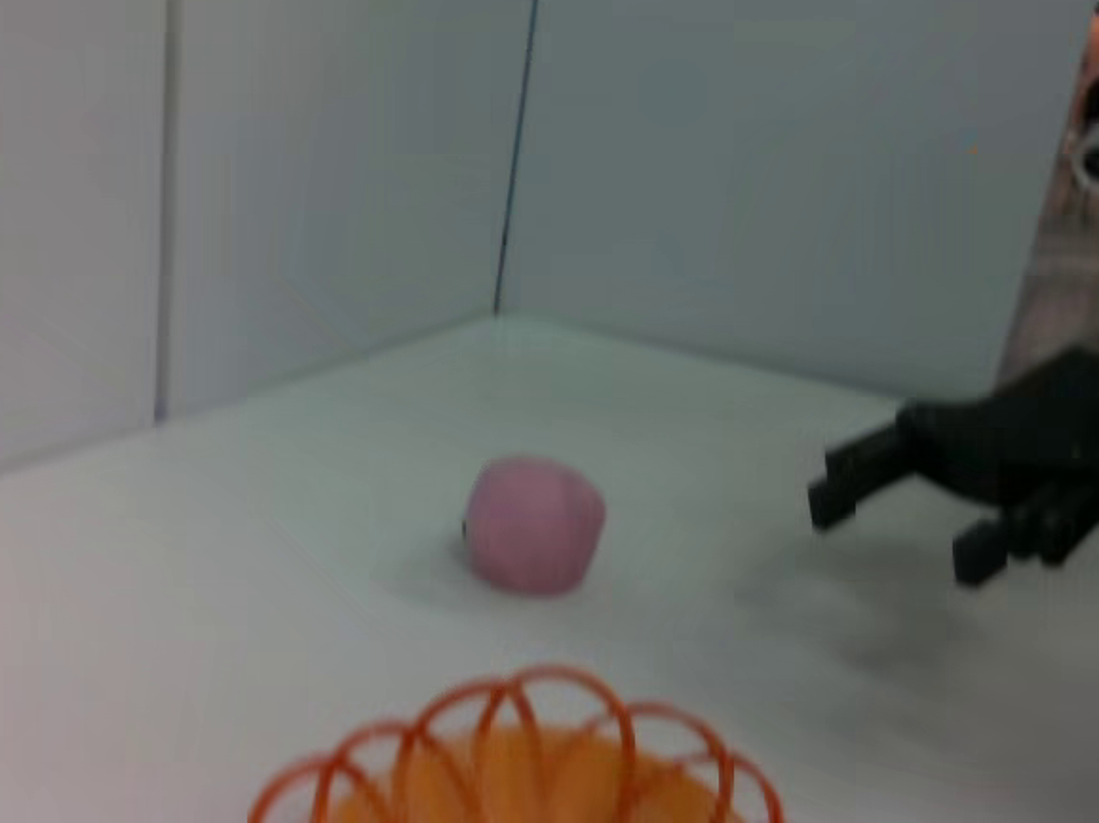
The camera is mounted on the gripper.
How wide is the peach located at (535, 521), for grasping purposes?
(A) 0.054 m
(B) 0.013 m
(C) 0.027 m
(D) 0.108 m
A
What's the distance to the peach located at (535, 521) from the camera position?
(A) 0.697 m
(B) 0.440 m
B
